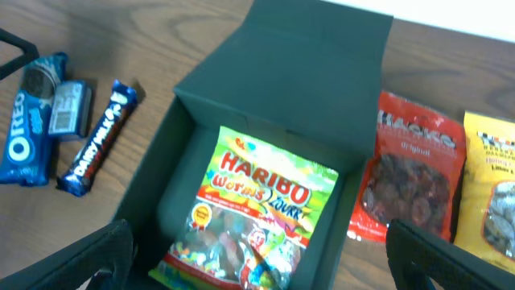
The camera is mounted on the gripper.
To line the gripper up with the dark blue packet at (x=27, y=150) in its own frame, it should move 273 mm left and 64 mm down.
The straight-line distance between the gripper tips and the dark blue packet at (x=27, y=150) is 347 mm.
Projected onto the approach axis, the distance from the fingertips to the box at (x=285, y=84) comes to 216 mm.
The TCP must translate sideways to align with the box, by 32 mm right.
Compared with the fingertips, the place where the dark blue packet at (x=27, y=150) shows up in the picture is higher.
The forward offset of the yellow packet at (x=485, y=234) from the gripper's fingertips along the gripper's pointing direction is 120 mm.
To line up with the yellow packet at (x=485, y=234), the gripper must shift right.
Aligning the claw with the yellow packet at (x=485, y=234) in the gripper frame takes 221 mm right and 111 mm down.
